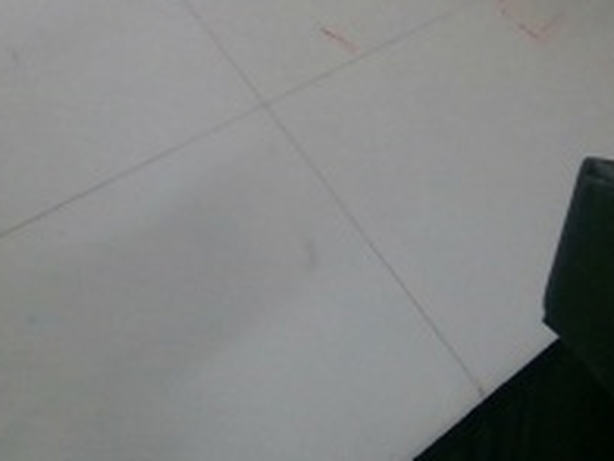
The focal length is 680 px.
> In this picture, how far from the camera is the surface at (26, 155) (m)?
0.180 metres
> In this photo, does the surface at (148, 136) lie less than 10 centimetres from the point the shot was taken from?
no
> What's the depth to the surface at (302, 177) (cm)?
21.2 centimetres
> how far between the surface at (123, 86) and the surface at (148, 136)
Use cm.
1.9 centimetres
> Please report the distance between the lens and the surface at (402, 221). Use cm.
21.9 centimetres
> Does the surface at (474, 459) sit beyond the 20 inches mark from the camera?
no
